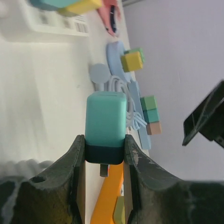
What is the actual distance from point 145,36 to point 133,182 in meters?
0.859

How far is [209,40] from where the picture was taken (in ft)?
2.567

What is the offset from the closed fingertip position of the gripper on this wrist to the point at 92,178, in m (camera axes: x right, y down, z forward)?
(-0.025, 0.083, 0.160)

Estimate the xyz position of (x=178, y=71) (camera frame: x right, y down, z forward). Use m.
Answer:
(0.268, -0.166, 0.823)

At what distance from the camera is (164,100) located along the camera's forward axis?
0.845m

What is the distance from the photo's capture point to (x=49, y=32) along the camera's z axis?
0.203 m

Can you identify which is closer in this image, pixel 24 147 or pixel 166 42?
pixel 24 147

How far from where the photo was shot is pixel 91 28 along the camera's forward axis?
0.415m

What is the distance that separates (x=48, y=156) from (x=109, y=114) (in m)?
0.123

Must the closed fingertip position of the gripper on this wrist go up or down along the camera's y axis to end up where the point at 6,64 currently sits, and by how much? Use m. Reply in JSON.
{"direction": "up", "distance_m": 0.062}

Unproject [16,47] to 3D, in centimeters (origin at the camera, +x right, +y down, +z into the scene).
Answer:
(-9.4, -6.4, 19.6)

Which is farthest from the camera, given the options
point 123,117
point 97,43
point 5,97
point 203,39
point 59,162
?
point 203,39

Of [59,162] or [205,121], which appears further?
[205,121]

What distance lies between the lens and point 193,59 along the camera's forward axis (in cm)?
80.2

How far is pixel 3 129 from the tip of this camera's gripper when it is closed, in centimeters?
8.8

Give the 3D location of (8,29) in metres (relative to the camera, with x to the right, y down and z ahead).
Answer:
(-0.094, -0.075, 0.179)

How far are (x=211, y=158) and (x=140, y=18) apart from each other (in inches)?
25.38

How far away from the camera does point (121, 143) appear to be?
12.8cm

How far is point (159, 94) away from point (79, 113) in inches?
23.81

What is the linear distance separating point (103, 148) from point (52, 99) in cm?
13.7

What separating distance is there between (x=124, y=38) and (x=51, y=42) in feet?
1.713

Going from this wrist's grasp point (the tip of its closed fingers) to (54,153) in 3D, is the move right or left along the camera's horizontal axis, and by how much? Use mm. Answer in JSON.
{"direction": "left", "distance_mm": 61}

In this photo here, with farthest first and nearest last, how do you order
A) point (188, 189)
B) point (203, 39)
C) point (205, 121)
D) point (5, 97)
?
point (203, 39)
point (205, 121)
point (5, 97)
point (188, 189)

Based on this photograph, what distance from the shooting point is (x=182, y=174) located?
845 millimetres

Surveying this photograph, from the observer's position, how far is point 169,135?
84.8 centimetres

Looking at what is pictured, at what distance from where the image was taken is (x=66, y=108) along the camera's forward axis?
0.883 feet
